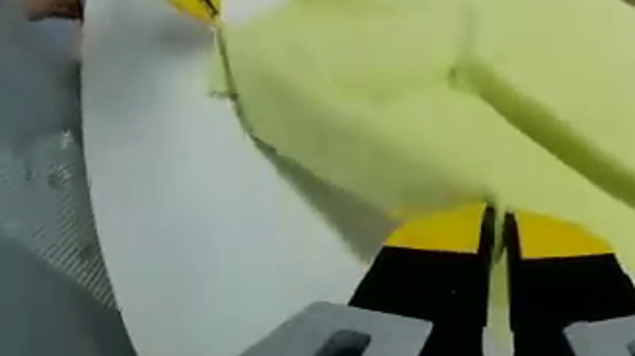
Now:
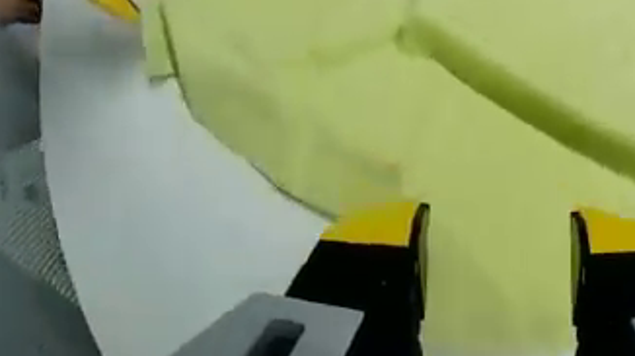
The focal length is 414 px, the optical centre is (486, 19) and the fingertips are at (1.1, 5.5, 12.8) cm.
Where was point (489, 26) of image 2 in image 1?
[537, 68]
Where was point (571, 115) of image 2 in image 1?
[611, 162]
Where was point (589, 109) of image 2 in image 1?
[628, 156]
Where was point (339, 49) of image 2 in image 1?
[392, 83]
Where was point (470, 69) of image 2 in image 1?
[517, 110]
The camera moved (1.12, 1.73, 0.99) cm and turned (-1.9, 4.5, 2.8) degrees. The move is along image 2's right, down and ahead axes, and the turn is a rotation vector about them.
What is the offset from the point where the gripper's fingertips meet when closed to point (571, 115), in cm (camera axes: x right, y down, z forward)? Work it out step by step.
Match in image 1: (611, 162)
Lens distortion: too large to triangulate
Depth by eye ≈ 20.0 cm
Right of the camera ≈ 4.2 cm
Down from the camera ≈ 4.8 cm
Offset = (right, down, depth) − fingertips = (4.2, 4.8, 20.0) − (1.1, 5.5, 12.8) = (3.1, -0.7, 7.2) cm
Between the fingers? no
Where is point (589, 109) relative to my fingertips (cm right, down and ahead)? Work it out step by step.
Match in image 1: (628, 156)
Lens distortion: too large to triangulate
Depth by eye ≈ 20.1 cm
Right of the camera ≈ 5.2 cm
Down from the camera ≈ 4.6 cm
Offset = (right, down, depth) − fingertips = (5.2, 4.6, 20.1) − (1.1, 5.5, 12.8) = (4.1, -0.9, 7.3) cm
Between the fingers? no
